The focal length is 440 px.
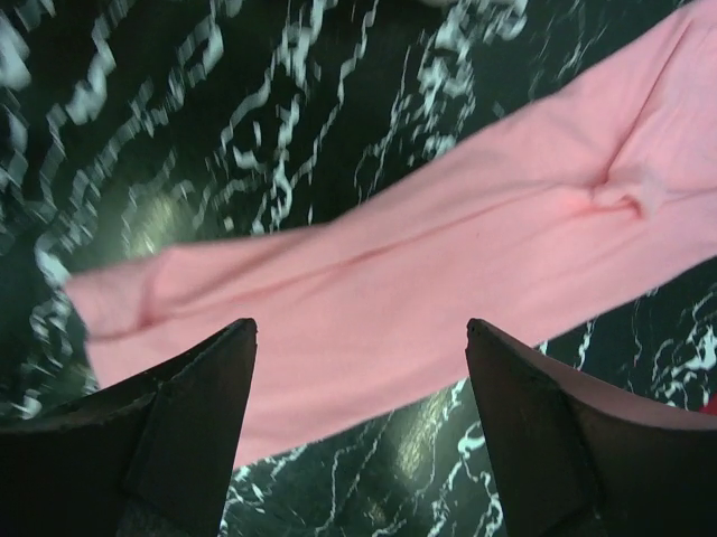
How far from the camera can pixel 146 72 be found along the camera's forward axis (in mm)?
297

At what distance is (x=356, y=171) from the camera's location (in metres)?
0.33

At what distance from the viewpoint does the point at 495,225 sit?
34.7cm

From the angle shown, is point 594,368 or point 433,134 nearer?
point 433,134

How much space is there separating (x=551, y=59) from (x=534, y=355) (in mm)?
325

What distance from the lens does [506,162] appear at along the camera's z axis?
0.35 m

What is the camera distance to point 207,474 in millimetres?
105

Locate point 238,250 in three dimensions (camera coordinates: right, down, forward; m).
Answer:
(-0.090, -0.017, 0.315)

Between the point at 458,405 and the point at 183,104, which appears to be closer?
the point at 183,104

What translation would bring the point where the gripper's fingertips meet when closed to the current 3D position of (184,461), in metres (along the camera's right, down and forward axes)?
(-0.036, 0.020, -0.057)

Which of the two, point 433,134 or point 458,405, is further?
point 458,405

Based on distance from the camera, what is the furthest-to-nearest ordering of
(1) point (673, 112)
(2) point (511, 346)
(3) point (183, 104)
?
1. (1) point (673, 112)
2. (3) point (183, 104)
3. (2) point (511, 346)

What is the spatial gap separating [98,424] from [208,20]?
1.031ft

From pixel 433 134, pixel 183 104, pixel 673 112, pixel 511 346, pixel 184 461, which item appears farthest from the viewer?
pixel 673 112

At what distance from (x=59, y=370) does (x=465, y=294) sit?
0.30m

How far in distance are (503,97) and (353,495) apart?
0.34 metres

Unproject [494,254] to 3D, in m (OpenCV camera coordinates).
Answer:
(0.105, -0.015, 0.350)

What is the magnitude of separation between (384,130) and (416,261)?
0.10 m

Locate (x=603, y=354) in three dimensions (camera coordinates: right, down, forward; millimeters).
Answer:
(213, 72, 386)

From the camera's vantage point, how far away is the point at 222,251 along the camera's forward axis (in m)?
0.31

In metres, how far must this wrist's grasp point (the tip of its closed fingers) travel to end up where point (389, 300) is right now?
0.19

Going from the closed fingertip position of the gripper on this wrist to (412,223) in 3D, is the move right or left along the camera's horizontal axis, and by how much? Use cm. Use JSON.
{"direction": "right", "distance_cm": 4.0}

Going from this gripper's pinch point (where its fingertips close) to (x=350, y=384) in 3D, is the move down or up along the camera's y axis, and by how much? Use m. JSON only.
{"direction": "down", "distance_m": 0.067}

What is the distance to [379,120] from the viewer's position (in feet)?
1.08

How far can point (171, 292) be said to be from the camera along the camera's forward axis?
0.31 m

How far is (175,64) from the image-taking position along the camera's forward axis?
300mm

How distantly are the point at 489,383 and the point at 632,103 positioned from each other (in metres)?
0.35
